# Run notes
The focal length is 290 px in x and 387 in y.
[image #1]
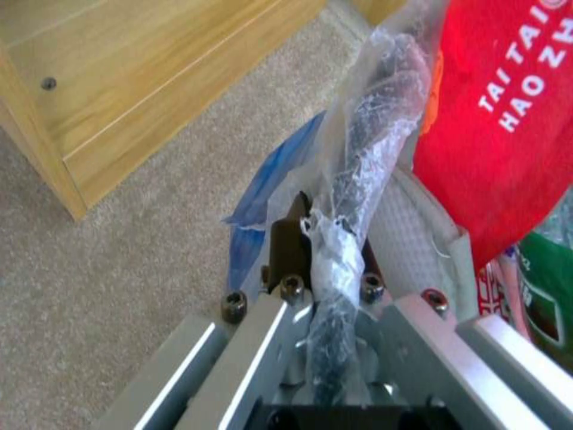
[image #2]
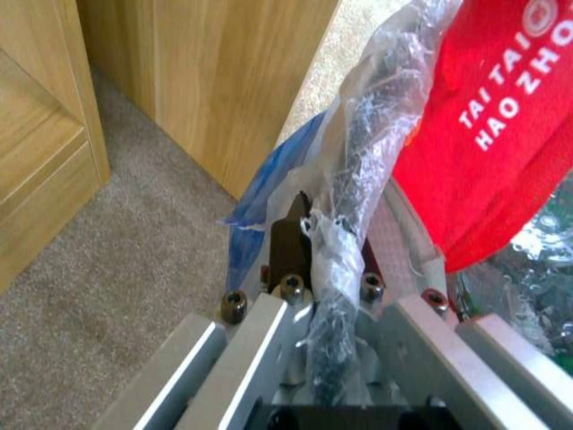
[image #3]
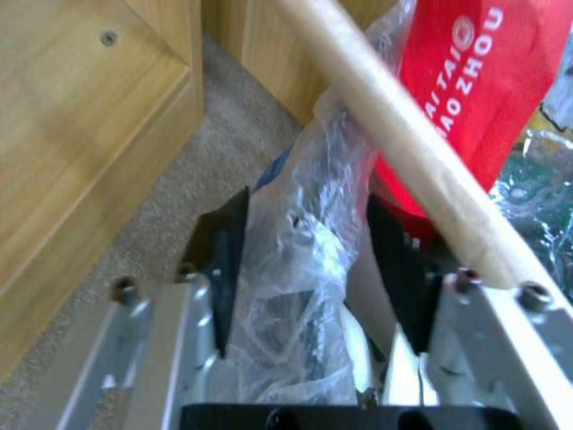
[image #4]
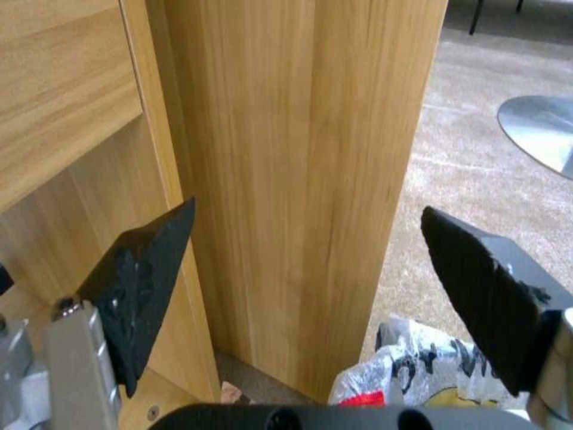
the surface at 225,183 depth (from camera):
294mm
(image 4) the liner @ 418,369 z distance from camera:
270mm
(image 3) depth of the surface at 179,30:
253mm
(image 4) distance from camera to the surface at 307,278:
317mm
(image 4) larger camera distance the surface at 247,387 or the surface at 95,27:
The surface at 247,387
